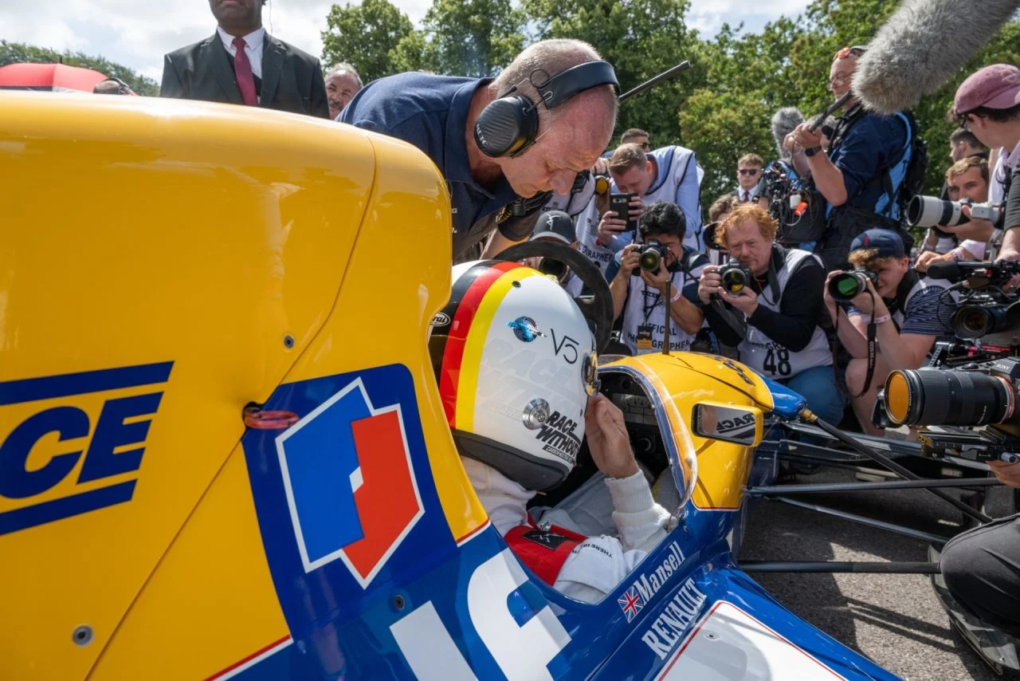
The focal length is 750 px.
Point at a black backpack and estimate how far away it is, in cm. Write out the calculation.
Pixel: (913, 167)
Endpoints: (904, 215), (913, 115)
Size in the image = sqrt((913 - 904)^2 + (215 - 115)^2) = 100 px
Physical size: about 35.3 cm
Depth = focal length * physical size / size in the image = 750 * 35.3 / 100 = 264.7 cm
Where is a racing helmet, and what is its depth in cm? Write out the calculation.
Pixel: (514, 371)
Endpoints: (490, 261), (541, 489)
Size in the image = sqrt((541 - 490)^2 + (489 - 261)^2) = 234 px
Physical size: about 34.2 cm
Depth = focal length * physical size / size in the image = 750 * 34.2 / 234 = 109.6 cm
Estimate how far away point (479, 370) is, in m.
1.069
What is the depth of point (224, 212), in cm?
66.7
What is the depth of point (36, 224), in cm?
60.3
